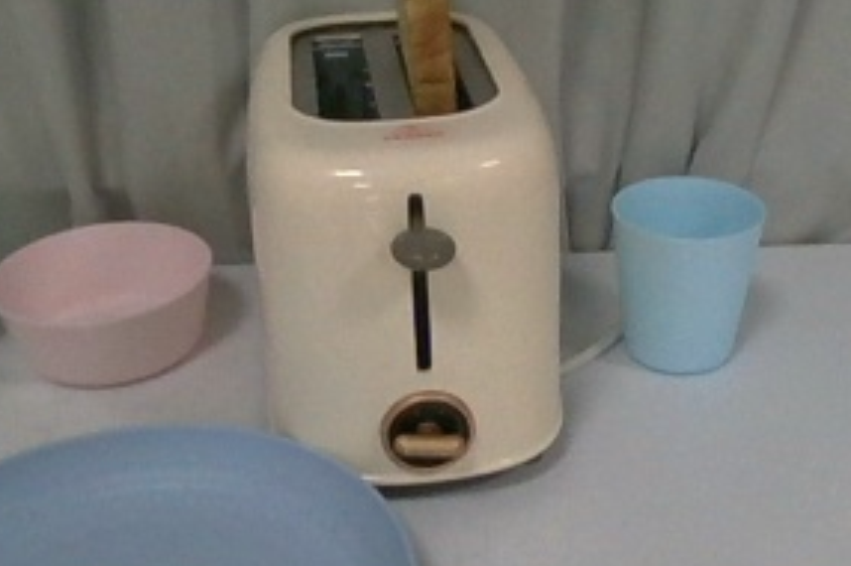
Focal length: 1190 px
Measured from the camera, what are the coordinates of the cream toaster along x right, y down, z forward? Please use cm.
(-0.9, -3.9, 45.8)
